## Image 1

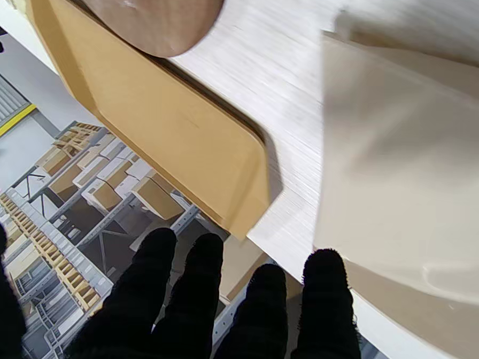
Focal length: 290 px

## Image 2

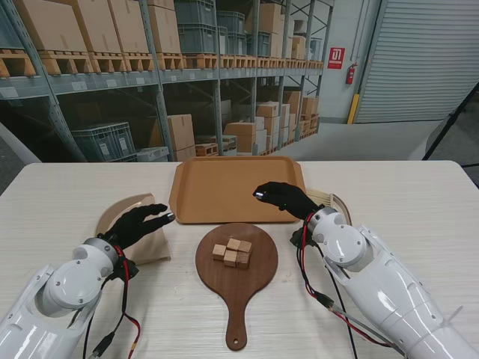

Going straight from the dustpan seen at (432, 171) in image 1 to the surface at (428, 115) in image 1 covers 4cm.
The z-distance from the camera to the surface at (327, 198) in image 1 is 28cm.
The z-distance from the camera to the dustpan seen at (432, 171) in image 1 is 20cm.
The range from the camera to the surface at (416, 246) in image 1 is 24cm.
